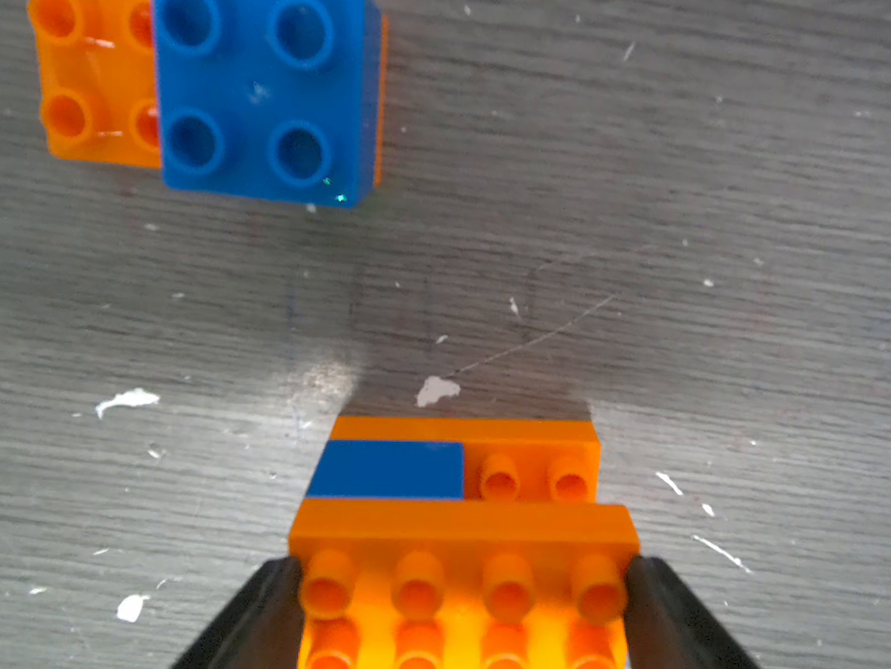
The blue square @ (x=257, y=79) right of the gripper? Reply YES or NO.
NO.
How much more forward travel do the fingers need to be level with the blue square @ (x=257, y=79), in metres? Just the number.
0.022
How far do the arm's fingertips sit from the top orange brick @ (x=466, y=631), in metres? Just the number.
0.008
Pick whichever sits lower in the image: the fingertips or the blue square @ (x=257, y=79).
The fingertips.
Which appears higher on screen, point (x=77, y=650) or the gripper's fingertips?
The gripper's fingertips.
